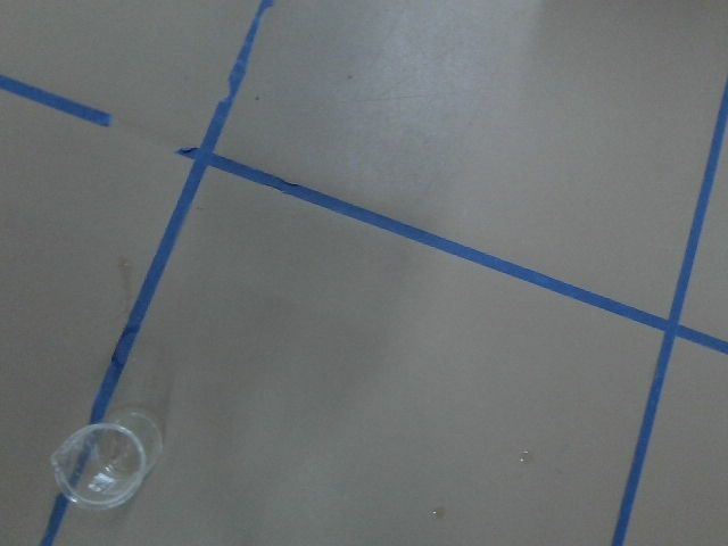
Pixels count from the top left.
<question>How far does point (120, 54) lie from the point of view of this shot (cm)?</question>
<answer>about 39.2 centimetres</answer>
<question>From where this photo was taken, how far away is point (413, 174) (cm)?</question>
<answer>about 41.6 centimetres</answer>
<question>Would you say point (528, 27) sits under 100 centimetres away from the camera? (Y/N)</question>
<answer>Y</answer>
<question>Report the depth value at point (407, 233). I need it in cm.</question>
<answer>about 41.1 centimetres</answer>
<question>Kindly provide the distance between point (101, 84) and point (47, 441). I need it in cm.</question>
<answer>about 25.7 centimetres</answer>
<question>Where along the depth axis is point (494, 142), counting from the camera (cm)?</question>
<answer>about 42.9 centimetres</answer>
